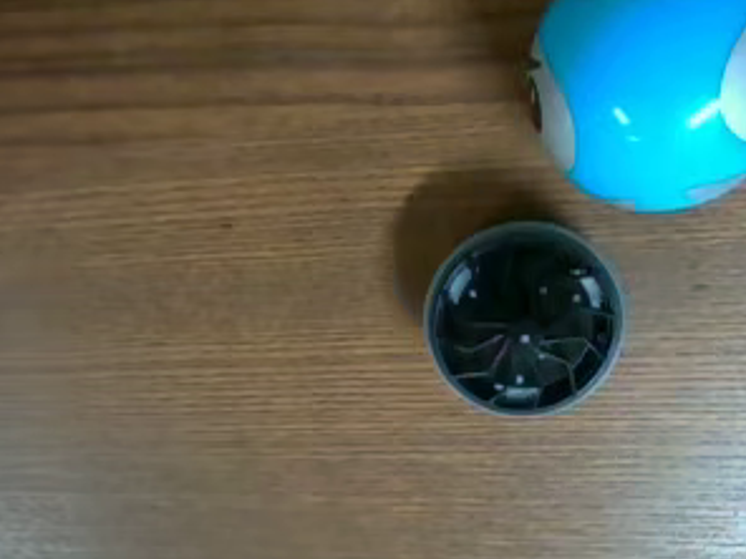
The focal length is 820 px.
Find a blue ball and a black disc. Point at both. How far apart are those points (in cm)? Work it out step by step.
Blue ball: at (671, 69), depth ≈ 16.3 cm
Black disc: at (525, 300), depth ≈ 21.0 cm
Offset in the image plane ≈ 4.7 cm
Depth offset = 21.0 - 16.3 = 4.7 cm
Straight-line distance = √(offset in the image plane² + depth offset²) = √(4.7² + 4.7²) = 6.6 cm
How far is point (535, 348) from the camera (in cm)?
21.3
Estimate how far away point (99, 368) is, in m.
0.26
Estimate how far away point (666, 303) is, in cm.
23.3
